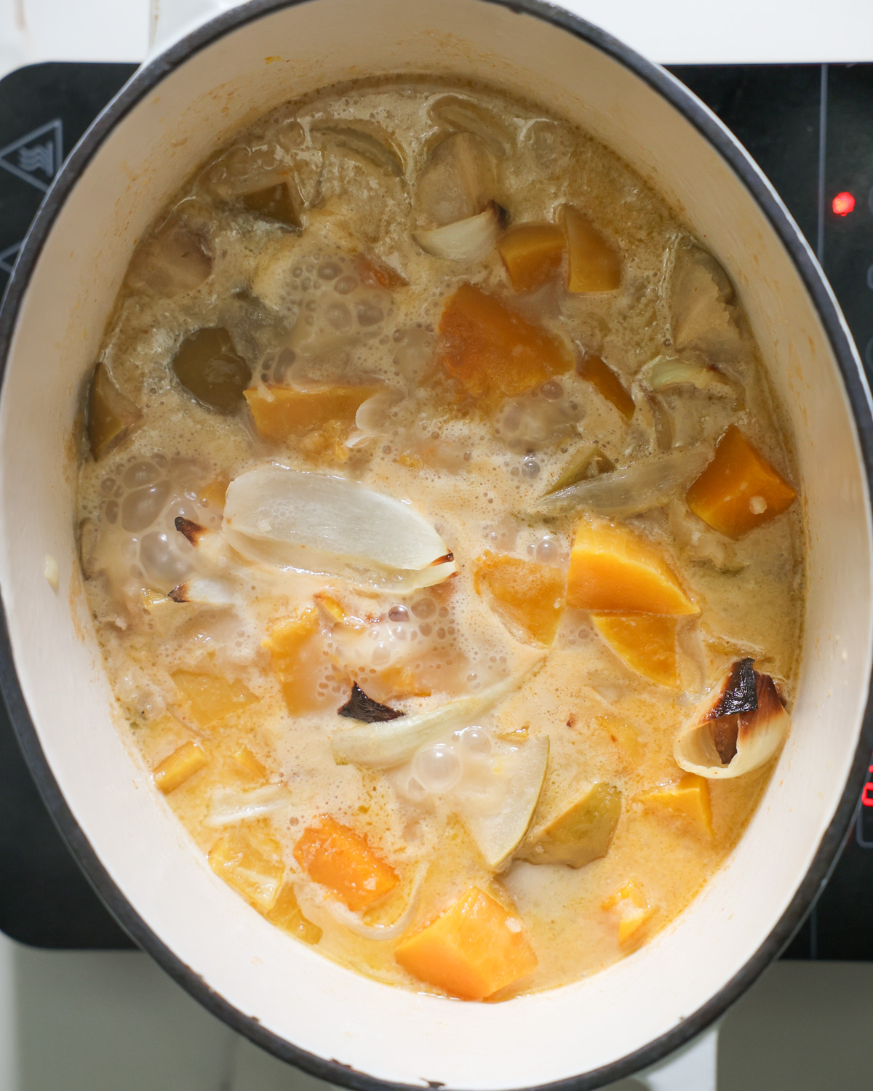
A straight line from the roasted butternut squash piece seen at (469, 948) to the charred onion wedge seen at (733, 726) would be 9.6 centimetres long.
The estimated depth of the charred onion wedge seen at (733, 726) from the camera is 34.2 centimetres.
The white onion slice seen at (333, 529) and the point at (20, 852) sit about 13.0 centimetres from each other.
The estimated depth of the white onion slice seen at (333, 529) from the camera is 35.3 centimetres.
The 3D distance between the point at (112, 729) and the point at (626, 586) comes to 15.0 centimetres.
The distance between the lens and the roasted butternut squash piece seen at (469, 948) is 34.8 centimetres.
